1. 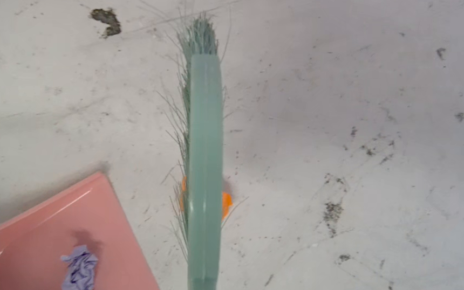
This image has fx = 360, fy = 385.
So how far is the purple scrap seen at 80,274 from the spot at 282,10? It comes to 279 mm.
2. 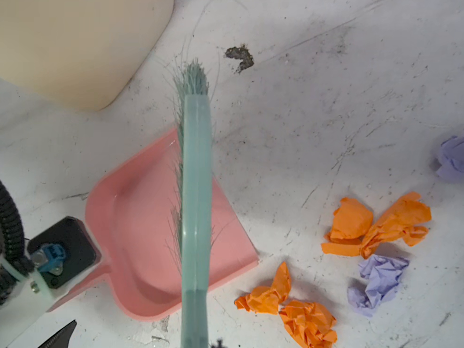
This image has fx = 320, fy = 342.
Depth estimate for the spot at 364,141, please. The depth is 271 mm.
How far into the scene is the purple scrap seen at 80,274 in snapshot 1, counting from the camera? It's roughly 286 mm from the lens.
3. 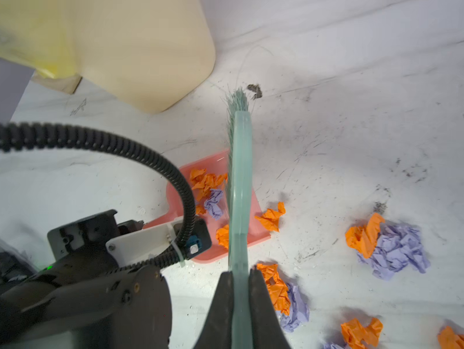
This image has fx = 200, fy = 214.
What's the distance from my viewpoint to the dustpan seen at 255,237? I'd estimate 301 mm.
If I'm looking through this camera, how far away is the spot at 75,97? Its depth is about 429 mm.
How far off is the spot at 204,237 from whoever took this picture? It's about 208 mm away.
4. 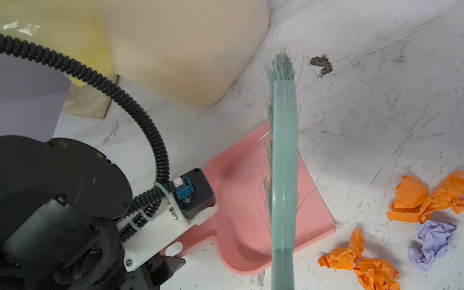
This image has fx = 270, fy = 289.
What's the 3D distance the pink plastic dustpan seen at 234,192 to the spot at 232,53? Looks like 171 mm.
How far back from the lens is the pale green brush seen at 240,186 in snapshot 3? Roughly 106 mm.
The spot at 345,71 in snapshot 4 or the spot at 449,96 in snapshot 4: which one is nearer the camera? The closer one is the spot at 449,96 in snapshot 4.
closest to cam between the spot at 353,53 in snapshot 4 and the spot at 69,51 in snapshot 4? The spot at 69,51 in snapshot 4 is the nearer one.
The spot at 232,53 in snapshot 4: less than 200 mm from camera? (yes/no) No.
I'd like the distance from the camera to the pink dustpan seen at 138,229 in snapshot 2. The depth is 310 mm.
